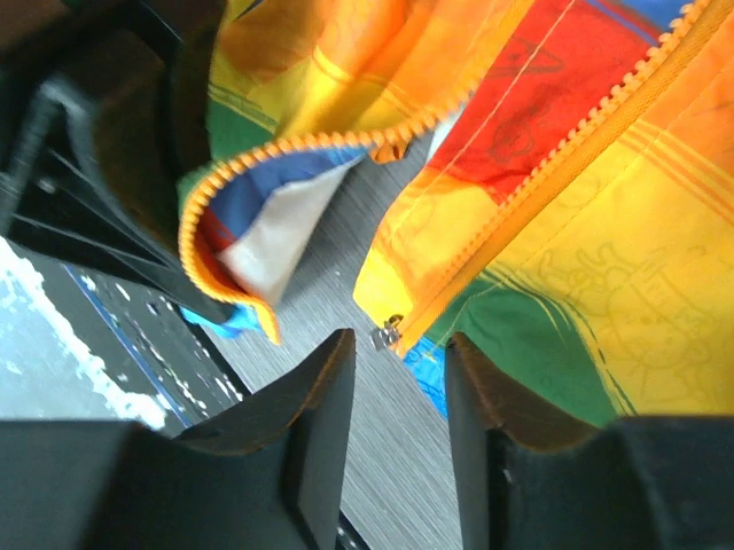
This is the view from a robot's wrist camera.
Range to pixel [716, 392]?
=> 11.8 centimetres
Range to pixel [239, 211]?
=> 16.5 centimetres
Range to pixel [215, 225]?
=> 16.4 centimetres
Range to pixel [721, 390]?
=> 11.7 centimetres
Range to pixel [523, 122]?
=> 13.6 centimetres
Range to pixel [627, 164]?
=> 12.3 centimetres
